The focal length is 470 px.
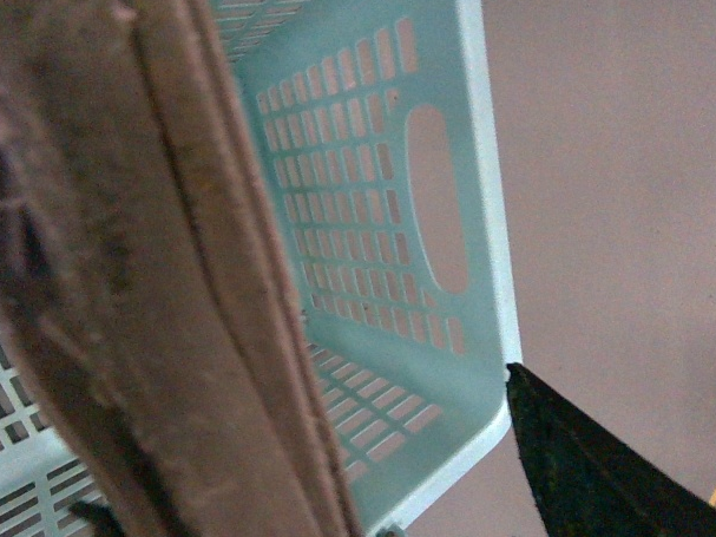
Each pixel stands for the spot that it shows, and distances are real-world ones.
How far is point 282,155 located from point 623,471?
0.993ft

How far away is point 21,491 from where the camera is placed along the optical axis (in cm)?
27.5

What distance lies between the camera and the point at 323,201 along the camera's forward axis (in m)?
0.327

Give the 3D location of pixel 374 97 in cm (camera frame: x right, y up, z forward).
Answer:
(0.9, 9.6, 26.8)

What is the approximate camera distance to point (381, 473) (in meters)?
0.257

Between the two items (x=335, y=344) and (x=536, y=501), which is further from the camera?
(x=335, y=344)

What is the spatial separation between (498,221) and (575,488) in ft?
0.629

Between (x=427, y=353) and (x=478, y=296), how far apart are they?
0.062 meters

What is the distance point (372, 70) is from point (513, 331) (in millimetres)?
166

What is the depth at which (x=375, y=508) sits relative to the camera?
0.239 meters

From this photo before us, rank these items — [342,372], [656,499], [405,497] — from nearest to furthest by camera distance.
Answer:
[656,499]
[405,497]
[342,372]

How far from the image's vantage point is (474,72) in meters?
0.229

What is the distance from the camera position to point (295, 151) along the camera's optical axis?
0.326 meters

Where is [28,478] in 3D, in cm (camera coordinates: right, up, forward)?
(-20.4, -13.0, 28.3)

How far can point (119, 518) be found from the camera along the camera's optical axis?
0.178 feet

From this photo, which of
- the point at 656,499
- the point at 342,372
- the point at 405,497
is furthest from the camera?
the point at 342,372

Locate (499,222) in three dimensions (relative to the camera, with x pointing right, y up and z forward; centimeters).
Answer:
(7.5, 2.4, 25.2)

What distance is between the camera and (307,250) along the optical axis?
0.357 m

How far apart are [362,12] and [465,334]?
0.617 ft

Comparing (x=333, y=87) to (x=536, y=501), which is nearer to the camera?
(x=536, y=501)

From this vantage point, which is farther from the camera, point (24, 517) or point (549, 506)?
point (24, 517)

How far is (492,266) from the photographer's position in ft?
0.835
